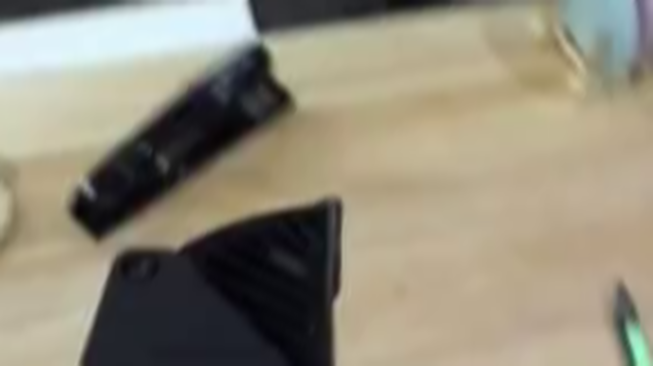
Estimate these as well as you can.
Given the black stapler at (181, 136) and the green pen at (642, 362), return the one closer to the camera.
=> the green pen
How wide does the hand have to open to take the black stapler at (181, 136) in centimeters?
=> 5.1 cm
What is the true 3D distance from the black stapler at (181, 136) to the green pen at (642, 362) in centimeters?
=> 34.0 cm
